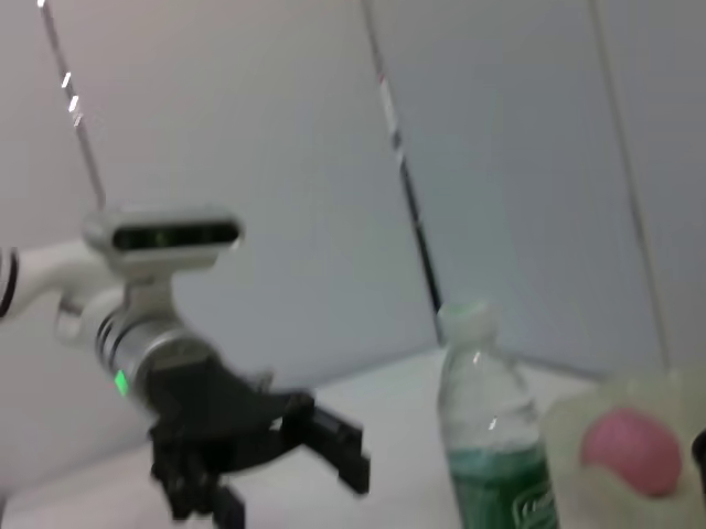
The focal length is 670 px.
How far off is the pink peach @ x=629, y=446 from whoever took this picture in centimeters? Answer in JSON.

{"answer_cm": 44.9}

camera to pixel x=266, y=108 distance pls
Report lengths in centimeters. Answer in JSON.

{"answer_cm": 88.1}

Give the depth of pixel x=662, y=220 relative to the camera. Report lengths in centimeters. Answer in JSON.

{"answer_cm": 58.4}

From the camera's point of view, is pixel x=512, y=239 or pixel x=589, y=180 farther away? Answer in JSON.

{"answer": "pixel x=512, y=239"}

